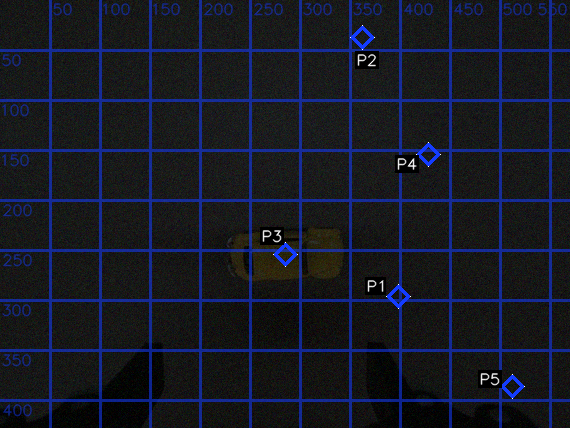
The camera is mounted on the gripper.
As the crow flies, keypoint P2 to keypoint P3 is 202 mm.
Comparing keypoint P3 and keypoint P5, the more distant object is keypoint P5.
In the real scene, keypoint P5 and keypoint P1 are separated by 152 mm, point to point.
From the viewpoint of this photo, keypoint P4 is 316 mm away.
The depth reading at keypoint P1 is 334 mm.
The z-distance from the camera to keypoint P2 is 303 mm.
